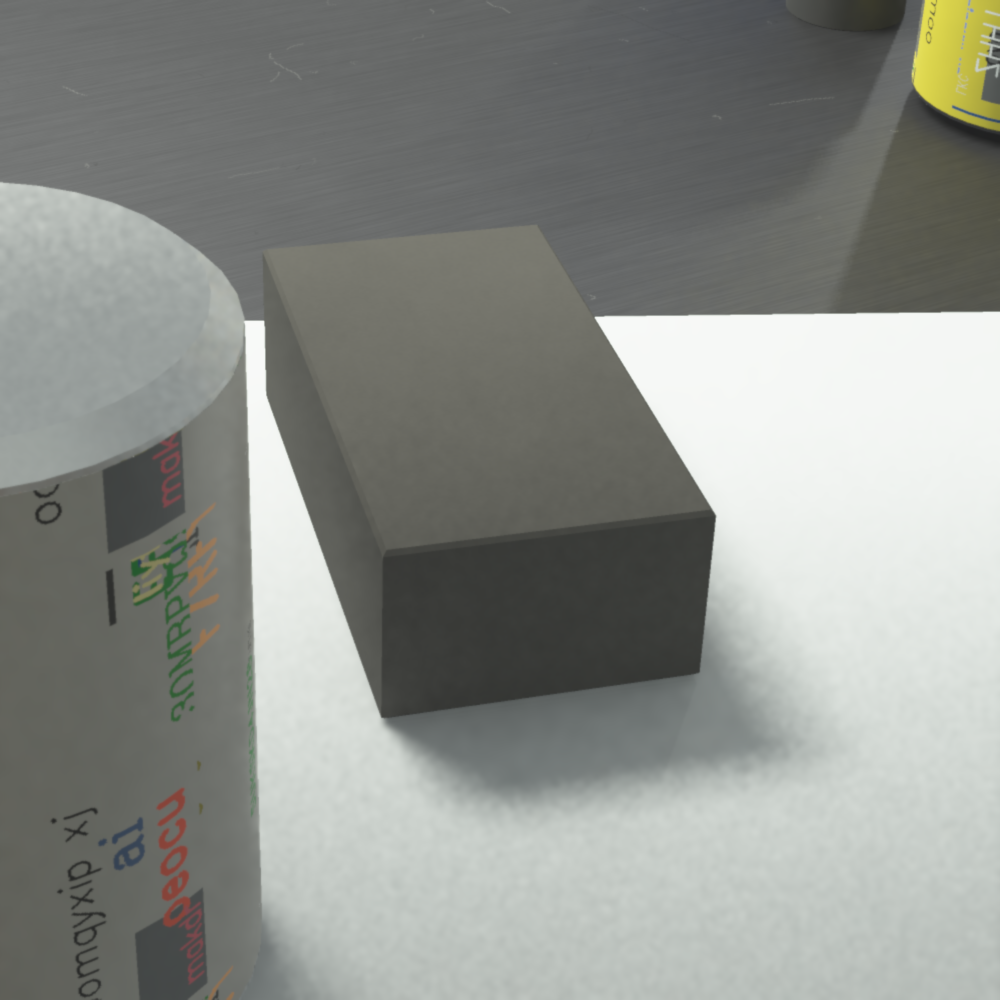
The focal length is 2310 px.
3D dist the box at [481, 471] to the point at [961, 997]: 0.117 m
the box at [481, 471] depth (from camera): 0.391 m
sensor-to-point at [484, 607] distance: 0.381 m
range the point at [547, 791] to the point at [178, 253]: 0.125 m
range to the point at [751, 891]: 0.358 m
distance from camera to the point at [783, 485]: 0.454 m
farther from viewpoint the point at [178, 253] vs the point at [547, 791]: The point at [547, 791]
